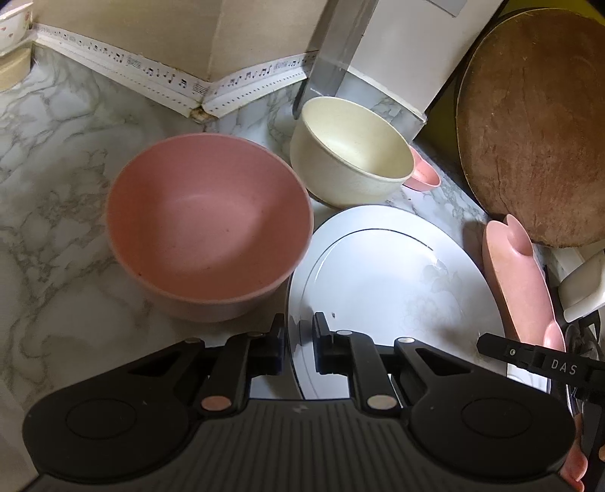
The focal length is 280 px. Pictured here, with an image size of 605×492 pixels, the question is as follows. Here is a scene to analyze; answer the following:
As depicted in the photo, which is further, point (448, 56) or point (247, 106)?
point (448, 56)

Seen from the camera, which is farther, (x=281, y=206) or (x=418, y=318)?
(x=418, y=318)

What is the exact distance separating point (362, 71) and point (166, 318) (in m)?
0.373

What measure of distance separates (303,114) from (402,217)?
118 millimetres

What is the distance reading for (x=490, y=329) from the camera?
207 millimetres

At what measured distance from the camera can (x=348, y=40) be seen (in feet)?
0.840

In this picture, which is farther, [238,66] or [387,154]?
[387,154]

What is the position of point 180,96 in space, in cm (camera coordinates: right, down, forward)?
(-9.0, -11.9, 17.9)

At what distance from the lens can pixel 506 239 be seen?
32.6 centimetres

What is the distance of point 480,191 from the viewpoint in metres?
0.355

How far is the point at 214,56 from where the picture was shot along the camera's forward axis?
0.154 meters

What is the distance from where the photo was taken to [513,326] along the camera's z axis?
219 mm

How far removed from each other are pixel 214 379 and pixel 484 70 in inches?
15.03

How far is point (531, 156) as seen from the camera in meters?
0.272

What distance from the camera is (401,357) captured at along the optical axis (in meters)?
0.086

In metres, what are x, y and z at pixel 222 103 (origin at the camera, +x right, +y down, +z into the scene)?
(-0.058, -0.113, 0.189)

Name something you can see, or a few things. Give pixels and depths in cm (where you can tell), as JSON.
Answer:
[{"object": "pink bear-shaped plate", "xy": [518, 273], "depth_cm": 31.9}, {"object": "white plate", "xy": [378, 284], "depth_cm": 20.9}, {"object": "large pink bowl", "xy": [208, 235], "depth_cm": 19.0}, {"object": "cream bowl", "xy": [351, 151], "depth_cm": 29.8}, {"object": "big round wooden board", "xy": [536, 121]}]

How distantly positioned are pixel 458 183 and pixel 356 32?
27.0 cm
